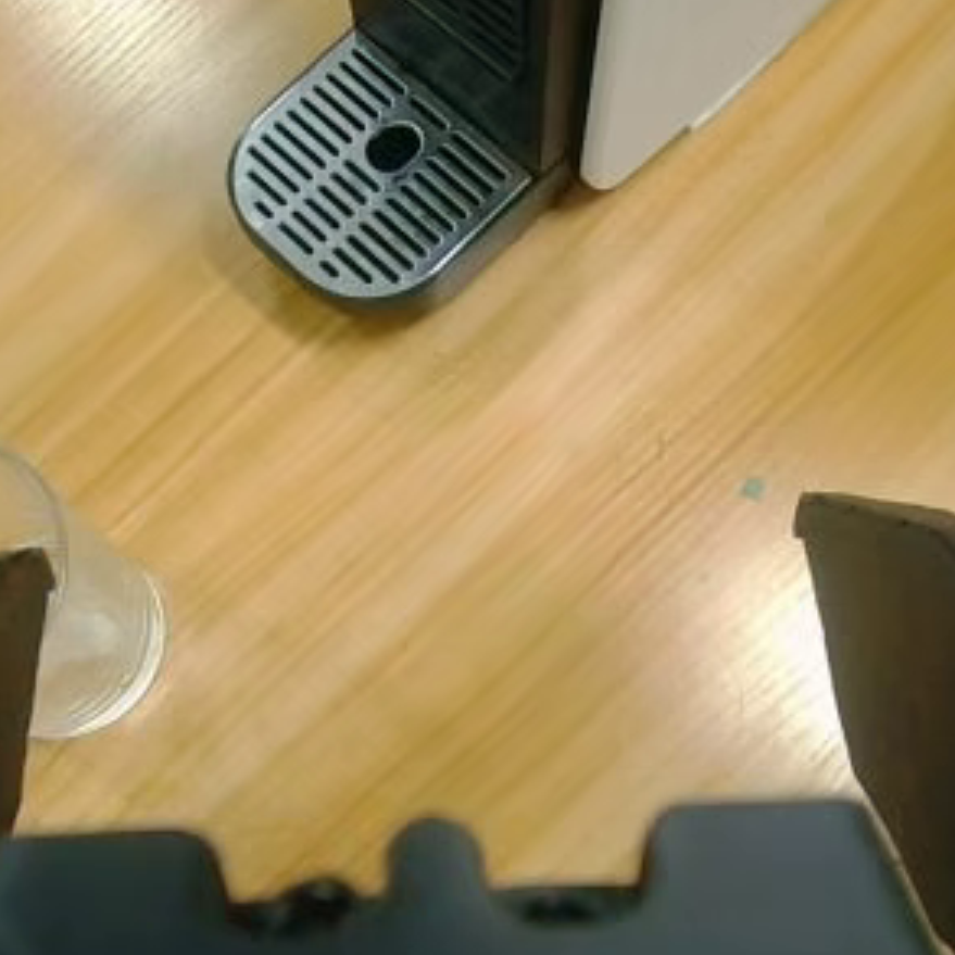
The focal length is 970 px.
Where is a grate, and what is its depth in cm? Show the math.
Pixel: (366, 180)
Endpoints: (286, 262), (440, 103)
Apparent size = sqrt((440 - 286)^2 + (262 - 103)^2) = 221 px
Actual size ≈ 7.4 cm
Distance from the camera = focal length * actual size / apparent size = 970 * 7.4 / 221 = 32.5 cm
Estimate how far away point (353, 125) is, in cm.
31.5
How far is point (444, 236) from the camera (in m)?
0.305
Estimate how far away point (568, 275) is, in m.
0.328
